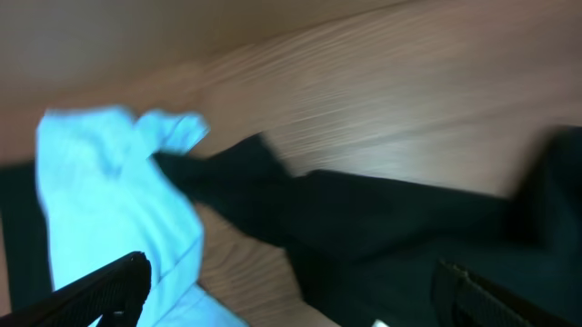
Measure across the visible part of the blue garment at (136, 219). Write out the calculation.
Actual span ≈ 19.7 cm
Opposite edges: (48, 234), (193, 210)
Apparent span = √((193 - 48)² + (234 - 210)²) = 147 px
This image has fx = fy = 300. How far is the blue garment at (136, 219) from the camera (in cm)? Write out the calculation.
Depth = focal length × actual span / apparent span = 300 × 19.7 / 147 = 40.2 cm
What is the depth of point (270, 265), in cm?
35.9
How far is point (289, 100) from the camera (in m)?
0.380
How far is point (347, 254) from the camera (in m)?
0.346
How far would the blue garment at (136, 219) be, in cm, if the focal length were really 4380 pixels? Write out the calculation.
Depth = focal length × actual span / apparent span = 4380 × 19.7 / 147 = 587.0 cm
